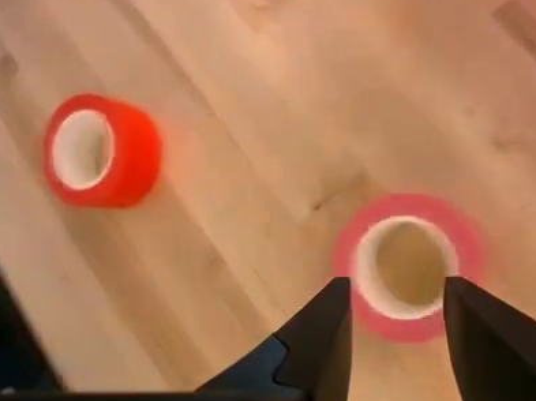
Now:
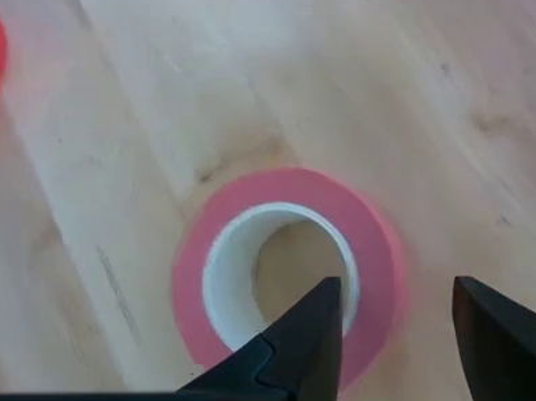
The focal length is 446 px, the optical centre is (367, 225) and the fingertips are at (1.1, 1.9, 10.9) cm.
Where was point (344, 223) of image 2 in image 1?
[442, 223]
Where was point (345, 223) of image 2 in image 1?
[443, 223]
